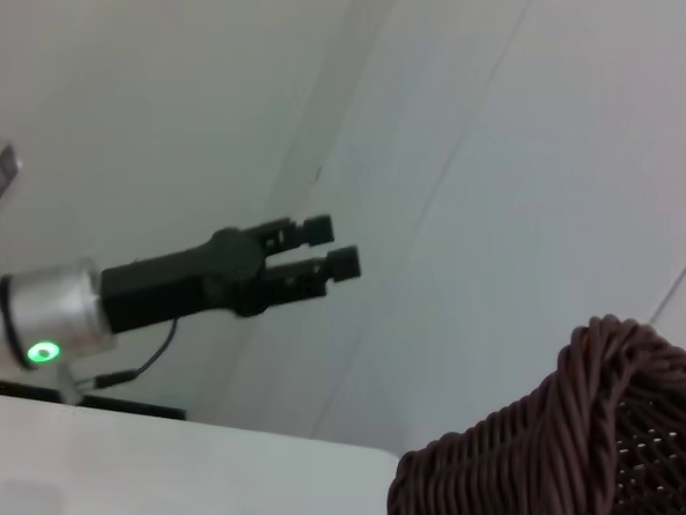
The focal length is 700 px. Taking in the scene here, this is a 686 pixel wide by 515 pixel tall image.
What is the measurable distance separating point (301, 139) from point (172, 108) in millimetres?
248

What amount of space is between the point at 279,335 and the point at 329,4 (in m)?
0.61

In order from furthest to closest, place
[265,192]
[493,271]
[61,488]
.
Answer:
1. [265,192]
2. [493,271]
3. [61,488]

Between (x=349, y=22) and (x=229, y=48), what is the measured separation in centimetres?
22.5

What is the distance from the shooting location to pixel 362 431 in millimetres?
956

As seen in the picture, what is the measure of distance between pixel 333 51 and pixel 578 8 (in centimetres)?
63.4

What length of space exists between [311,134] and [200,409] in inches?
26.03

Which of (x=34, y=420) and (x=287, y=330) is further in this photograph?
(x=287, y=330)

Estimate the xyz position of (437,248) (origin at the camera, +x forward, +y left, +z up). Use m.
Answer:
(0.883, -0.120, 0.012)

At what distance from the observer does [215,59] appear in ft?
4.25

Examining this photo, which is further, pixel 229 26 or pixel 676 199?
pixel 229 26

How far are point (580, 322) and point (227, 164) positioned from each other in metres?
0.92

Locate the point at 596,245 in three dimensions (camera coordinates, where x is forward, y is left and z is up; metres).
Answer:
(0.658, -0.237, 0.011)

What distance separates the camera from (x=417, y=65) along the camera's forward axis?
1021 mm

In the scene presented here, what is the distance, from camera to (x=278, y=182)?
1426 mm

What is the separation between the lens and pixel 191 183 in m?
1.43

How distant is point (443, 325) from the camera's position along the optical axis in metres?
0.83

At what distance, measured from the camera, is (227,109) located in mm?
1352

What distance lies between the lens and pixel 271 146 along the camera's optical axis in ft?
4.62

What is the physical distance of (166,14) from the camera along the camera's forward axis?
124.3cm

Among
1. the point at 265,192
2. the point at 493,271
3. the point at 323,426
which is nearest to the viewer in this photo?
the point at 493,271

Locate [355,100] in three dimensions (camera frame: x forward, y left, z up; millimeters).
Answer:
(1179, -21, 265)

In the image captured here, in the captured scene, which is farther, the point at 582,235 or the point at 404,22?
the point at 404,22
